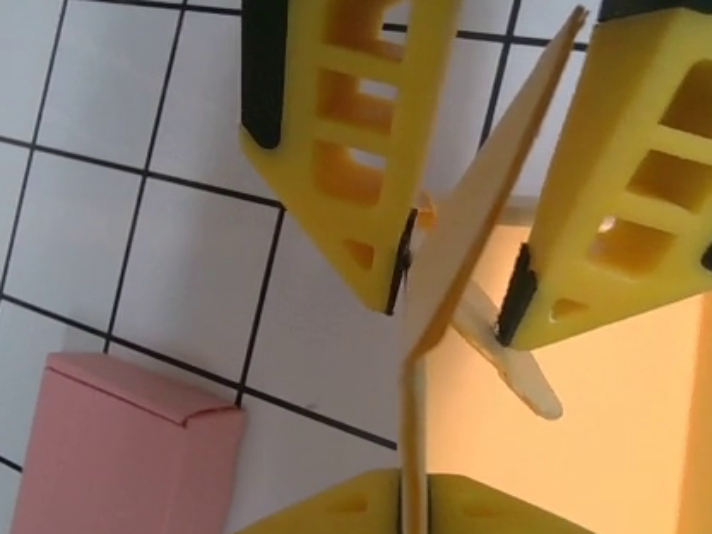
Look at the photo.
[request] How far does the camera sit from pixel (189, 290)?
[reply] 38.8 centimeters from the camera.
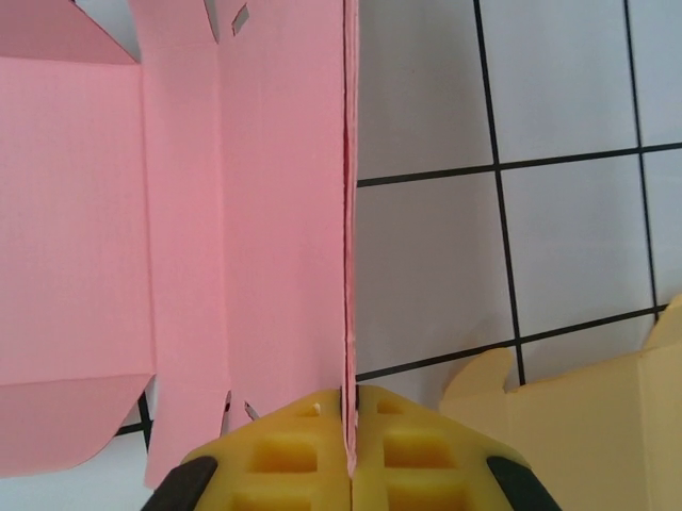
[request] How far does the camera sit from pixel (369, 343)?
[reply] 22.0 centimeters from the camera.
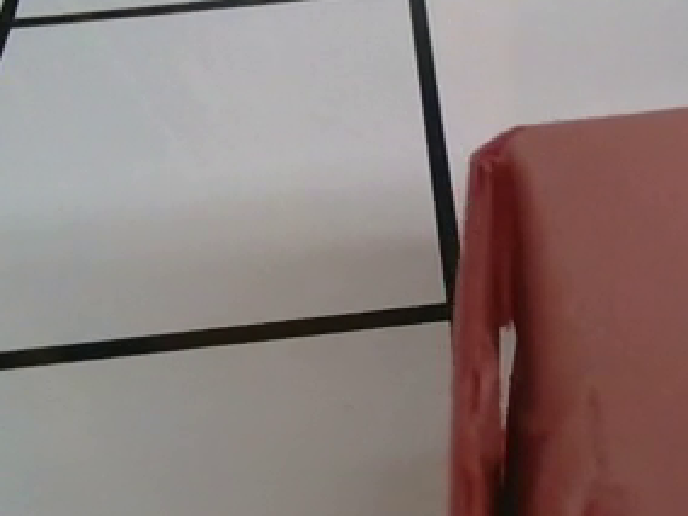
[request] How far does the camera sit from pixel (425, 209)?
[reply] 18.9 centimeters from the camera.
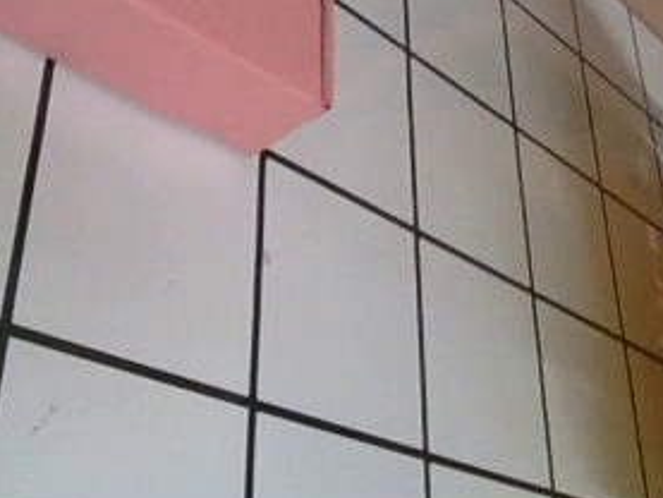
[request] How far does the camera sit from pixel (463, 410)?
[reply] 43.2 centimeters from the camera.
